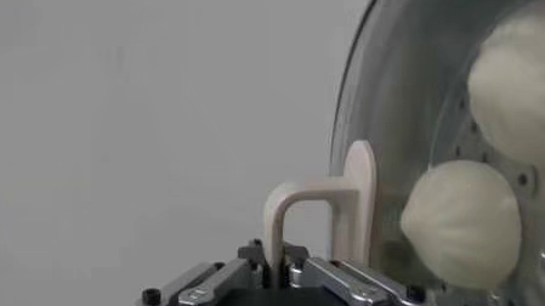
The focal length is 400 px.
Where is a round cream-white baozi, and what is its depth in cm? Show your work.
Location: (460, 221)
Endpoints: (460, 160), (460, 285)
Apparent size = 285 - 160 = 125 px
Physical size ≈ 7.8 cm
Depth = focal length * physical size / apparent size = 400 * 7.8 / 125 = 25.0 cm
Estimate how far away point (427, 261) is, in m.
0.263
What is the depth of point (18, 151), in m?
0.530
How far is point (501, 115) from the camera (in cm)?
18.5
